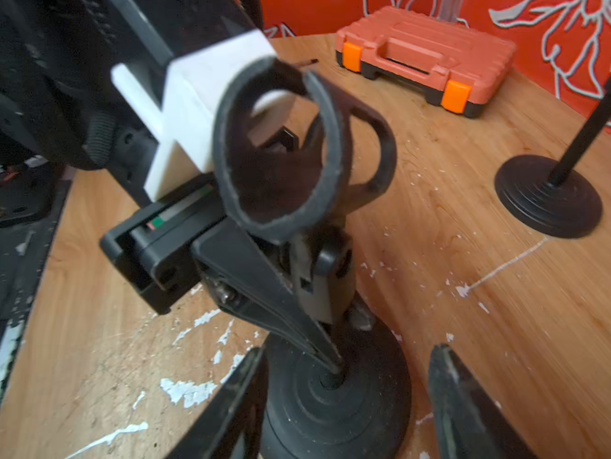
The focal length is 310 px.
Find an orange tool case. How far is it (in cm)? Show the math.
Pixel: (453, 60)
Edge pixels: (340, 30), (500, 83)
Apparent span = √((500 - 340)² + (83 - 30)²) = 169 px
Actual span ≈ 27.1 cm
Distance from the camera = focal length × actual span / apparent span = 310 × 27.1 / 169 = 49.7 cm
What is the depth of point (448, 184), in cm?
37.3
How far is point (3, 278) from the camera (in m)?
0.261
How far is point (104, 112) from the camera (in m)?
0.164
